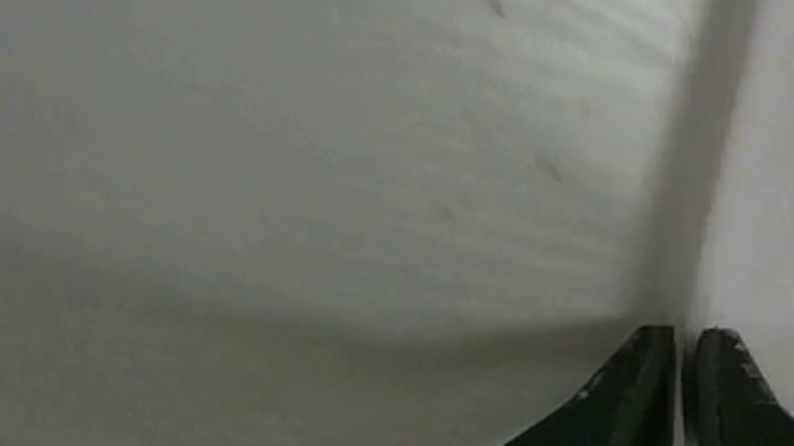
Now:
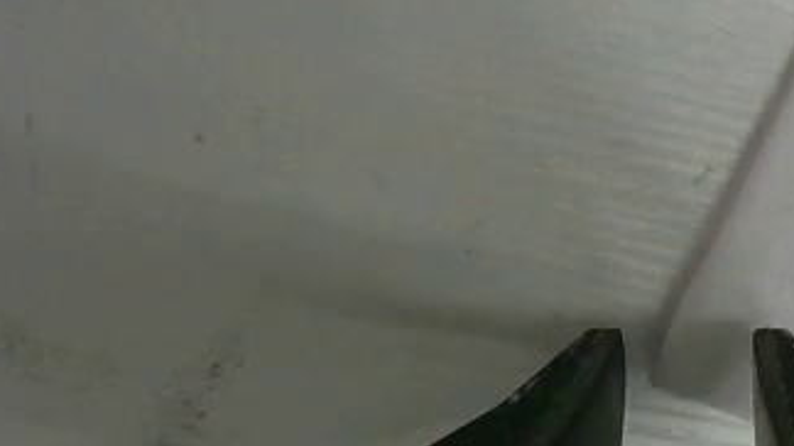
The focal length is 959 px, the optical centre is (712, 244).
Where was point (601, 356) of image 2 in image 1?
on the gripper
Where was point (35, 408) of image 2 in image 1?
out of view
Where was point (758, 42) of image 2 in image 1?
hidden
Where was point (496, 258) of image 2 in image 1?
out of view
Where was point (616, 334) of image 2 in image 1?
on the gripper
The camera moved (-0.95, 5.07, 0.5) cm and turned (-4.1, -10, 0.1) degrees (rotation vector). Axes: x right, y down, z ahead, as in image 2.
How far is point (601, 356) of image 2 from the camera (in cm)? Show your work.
Same point in image 1: it moves with the camera, so can't triangulate
Depth by eye ≈ 13.1 cm
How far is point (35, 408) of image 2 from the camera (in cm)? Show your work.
Same point in image 1: out of view, so can't triangulate
Depth by eye ≈ 13.0 cm
